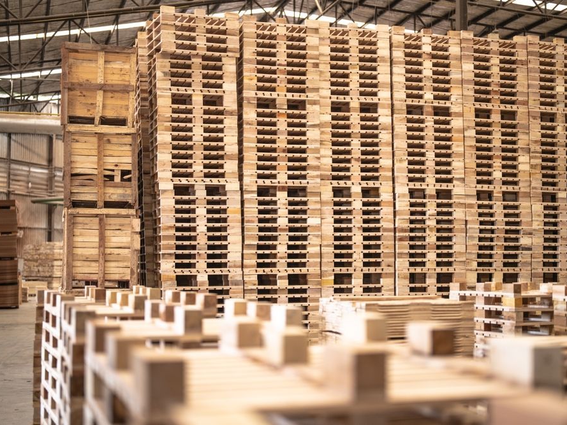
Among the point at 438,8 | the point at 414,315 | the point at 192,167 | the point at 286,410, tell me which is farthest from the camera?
the point at 438,8

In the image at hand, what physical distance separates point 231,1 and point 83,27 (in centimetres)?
545

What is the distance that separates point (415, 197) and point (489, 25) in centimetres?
1426

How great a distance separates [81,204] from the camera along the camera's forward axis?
1024 cm

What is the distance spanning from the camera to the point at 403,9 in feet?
73.2

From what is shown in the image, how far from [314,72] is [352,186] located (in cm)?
170

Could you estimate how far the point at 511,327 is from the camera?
7.47m

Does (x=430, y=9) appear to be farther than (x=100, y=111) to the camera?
Yes

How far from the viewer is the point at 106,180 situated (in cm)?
1024

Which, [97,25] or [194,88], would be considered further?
[97,25]

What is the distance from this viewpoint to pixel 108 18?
21.7 meters

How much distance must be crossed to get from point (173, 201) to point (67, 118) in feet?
6.57

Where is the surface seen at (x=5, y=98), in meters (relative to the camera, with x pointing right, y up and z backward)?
(-12.03, 4.94, -31.56)

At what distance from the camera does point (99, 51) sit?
10.3 meters

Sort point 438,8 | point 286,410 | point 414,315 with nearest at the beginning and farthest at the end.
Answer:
point 286,410 < point 414,315 < point 438,8

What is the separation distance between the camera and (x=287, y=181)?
9.95 meters

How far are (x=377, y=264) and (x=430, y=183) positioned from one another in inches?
55.8

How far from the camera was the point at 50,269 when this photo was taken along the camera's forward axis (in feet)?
79.2

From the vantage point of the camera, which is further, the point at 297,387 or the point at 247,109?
the point at 247,109

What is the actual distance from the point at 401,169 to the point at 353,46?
1914 millimetres

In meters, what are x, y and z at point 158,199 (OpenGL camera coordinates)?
(-1.70, 0.17, -9.88)

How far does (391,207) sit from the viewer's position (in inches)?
410

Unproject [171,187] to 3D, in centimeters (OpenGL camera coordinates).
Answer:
(-147, 33, -952)
